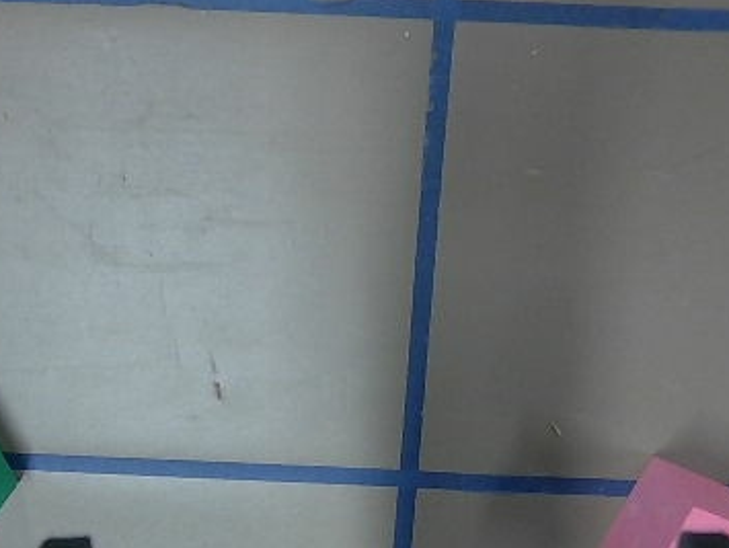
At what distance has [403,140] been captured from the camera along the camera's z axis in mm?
468

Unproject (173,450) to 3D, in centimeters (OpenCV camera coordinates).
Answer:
(-10.1, 9.3, 49.8)

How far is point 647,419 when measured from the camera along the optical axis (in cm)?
50.3

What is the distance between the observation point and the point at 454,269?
0.48 m

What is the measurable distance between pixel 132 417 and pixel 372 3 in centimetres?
24.0

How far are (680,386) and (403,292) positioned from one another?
15.1 centimetres

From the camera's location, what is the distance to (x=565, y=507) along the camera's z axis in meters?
0.51

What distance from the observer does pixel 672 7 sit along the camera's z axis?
46.0 cm

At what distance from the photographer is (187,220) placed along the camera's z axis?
47.3 centimetres

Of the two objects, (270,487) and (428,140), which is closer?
(428,140)

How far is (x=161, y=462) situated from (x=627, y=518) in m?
0.24

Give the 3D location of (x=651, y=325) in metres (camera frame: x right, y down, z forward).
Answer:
(0.145, 0.026, 0.492)

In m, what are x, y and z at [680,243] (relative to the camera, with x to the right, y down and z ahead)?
(0.156, -0.015, 0.484)

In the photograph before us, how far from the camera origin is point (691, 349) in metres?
0.49

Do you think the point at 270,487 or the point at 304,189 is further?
the point at 270,487

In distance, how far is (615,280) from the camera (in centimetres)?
48.6

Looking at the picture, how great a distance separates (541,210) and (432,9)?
4.31 inches

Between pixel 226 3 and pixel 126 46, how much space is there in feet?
0.17

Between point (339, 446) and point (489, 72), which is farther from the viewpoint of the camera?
point (339, 446)

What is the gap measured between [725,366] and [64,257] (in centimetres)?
33.9

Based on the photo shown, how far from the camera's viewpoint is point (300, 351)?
48.9 centimetres
